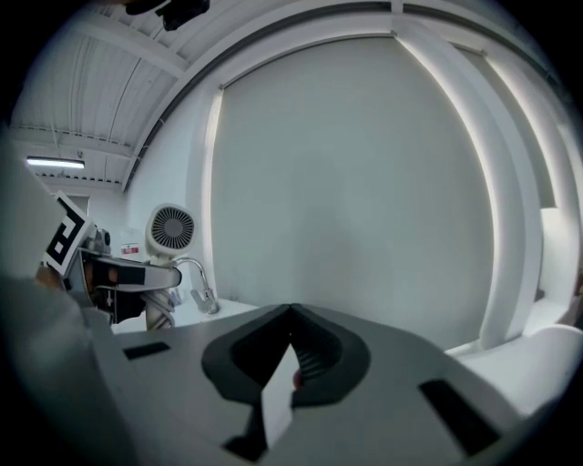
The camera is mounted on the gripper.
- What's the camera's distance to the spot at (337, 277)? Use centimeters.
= 50.2
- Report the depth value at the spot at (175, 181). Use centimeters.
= 68.4
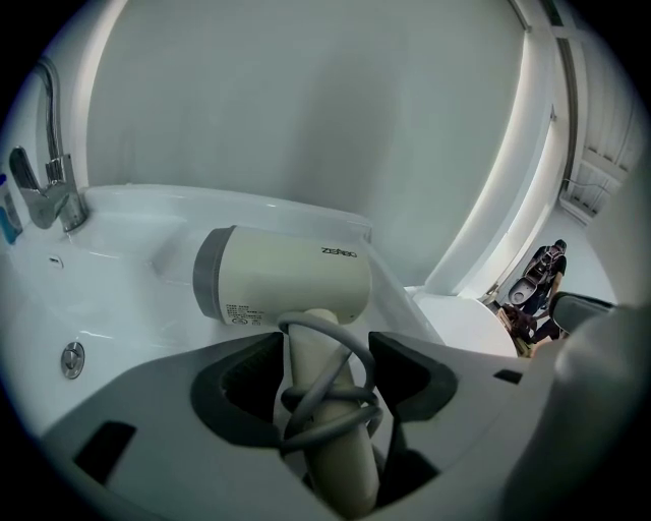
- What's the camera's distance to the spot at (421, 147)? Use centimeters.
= 33.5
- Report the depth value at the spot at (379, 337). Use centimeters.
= 7.8
